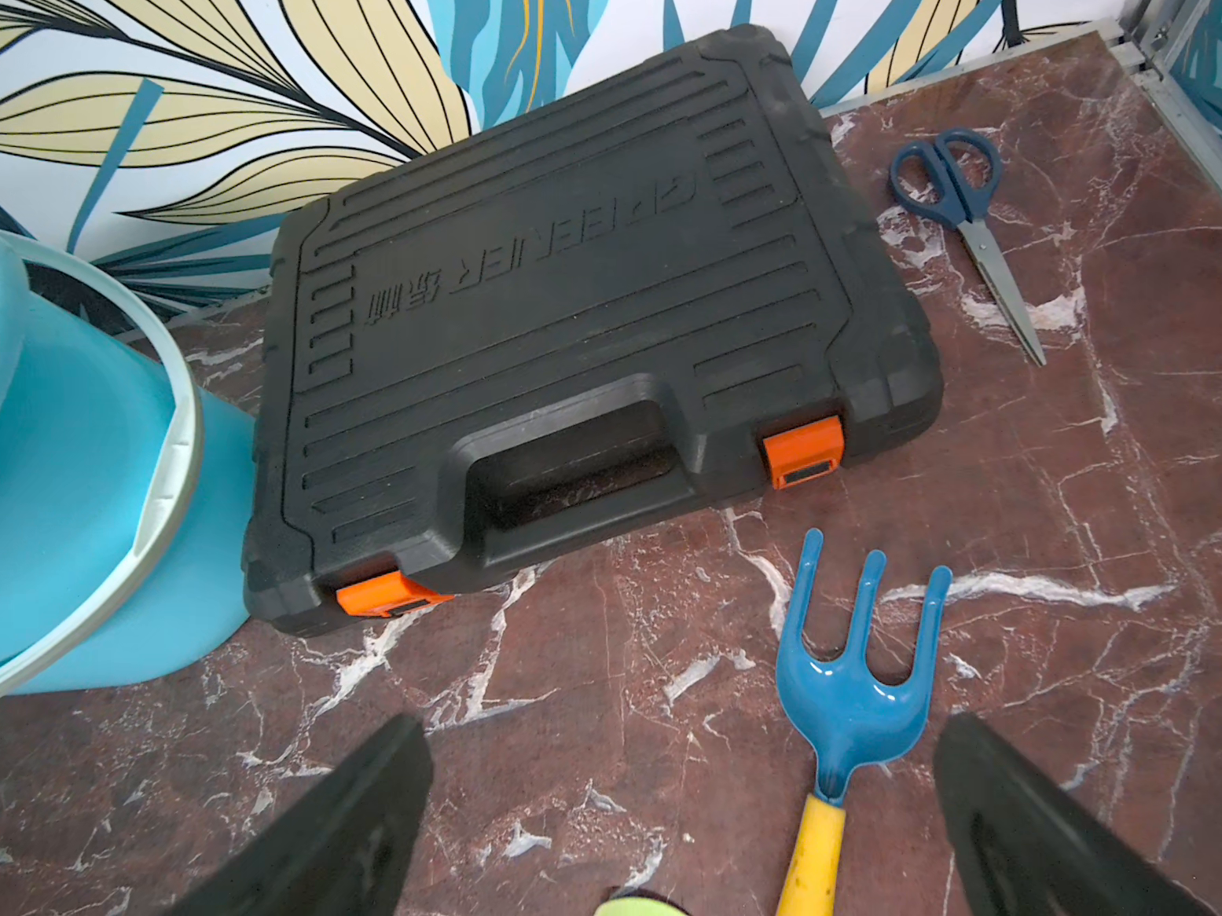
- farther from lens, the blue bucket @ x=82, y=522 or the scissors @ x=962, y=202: the scissors
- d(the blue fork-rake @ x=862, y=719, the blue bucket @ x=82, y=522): 37.0 cm
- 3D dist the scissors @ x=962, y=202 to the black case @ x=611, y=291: 23.5 cm
